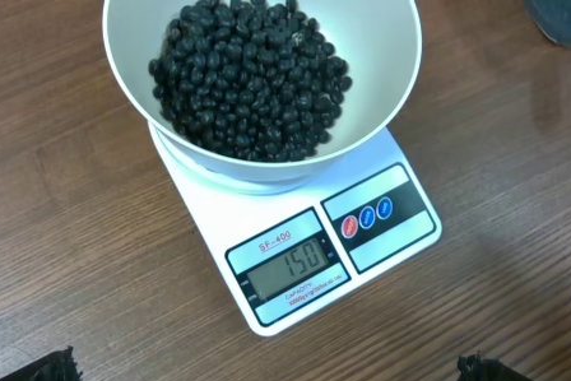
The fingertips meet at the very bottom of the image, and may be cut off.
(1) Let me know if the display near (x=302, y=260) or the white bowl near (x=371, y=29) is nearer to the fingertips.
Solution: The display
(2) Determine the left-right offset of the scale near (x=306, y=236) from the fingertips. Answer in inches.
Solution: 0.7 inches right
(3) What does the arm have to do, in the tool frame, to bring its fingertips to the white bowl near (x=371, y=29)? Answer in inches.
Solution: 2.3 inches right / 2.8 inches up / 8.7 inches forward
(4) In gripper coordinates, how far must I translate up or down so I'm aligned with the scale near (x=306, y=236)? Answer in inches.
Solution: 2.1 inches down
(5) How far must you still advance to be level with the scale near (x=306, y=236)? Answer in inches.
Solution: 6.9 inches
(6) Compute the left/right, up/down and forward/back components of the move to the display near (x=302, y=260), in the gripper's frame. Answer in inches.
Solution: 0.6 inches right / 2.6 inches down / 6.5 inches forward
